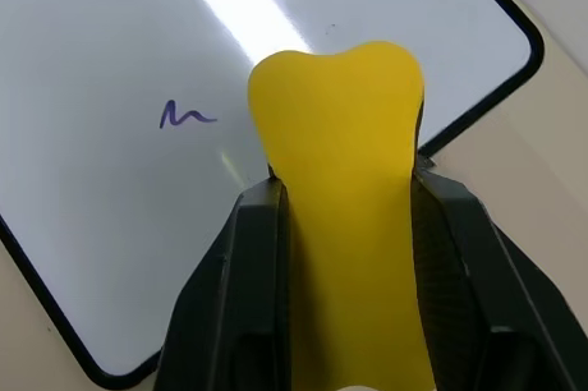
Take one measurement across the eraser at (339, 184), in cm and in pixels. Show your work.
True span ≈ 6.4 cm
Opposite edges: (335, 54), (346, 386)
Span in pixels = √((346 - 335)² + (386 - 54)²) = 332 px
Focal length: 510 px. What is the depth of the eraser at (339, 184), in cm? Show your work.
Distance from the camera = focal length · true span / span in pixels = 510 · 6.4 / 332 = 9.8 cm
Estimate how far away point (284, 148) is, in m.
0.10
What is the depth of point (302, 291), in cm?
9.1
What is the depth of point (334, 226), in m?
0.09
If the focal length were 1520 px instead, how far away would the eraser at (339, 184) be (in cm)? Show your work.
Distance from the camera = focal length · true span / span in pixels = 1520 · 6.4 / 332 = 29.3 cm
